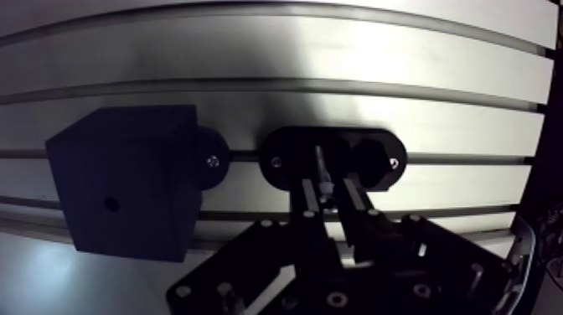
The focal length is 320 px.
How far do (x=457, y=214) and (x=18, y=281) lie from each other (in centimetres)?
47.5

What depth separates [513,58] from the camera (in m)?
0.190

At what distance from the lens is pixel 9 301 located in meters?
0.293

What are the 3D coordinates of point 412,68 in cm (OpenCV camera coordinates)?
(9.7, -6.3, 19.7)

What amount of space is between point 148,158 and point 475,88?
22.6cm

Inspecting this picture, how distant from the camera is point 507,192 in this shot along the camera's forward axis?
236 millimetres

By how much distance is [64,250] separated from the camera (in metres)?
0.253

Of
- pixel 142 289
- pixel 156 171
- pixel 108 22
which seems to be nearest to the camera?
pixel 156 171

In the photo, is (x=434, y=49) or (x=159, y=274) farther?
(x=159, y=274)

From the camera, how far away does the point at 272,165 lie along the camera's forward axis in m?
0.215

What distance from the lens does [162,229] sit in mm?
165

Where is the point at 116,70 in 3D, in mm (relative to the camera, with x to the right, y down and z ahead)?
(-104, -62, 197)

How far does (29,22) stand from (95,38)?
6.6 cm

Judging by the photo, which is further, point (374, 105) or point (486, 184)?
point (486, 184)

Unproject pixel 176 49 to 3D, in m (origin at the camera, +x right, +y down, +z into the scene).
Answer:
(-0.060, -0.072, 0.193)

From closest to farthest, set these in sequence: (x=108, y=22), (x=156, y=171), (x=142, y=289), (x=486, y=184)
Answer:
(x=156, y=171) < (x=108, y=22) < (x=486, y=184) < (x=142, y=289)

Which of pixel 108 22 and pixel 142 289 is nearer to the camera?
pixel 108 22

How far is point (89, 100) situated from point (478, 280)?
25.1 cm

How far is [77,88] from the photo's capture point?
206mm

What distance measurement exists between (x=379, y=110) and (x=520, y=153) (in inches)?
5.98

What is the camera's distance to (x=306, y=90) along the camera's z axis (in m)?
0.208

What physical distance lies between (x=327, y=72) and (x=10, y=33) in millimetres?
248

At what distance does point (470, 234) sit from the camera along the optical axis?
25.1 cm
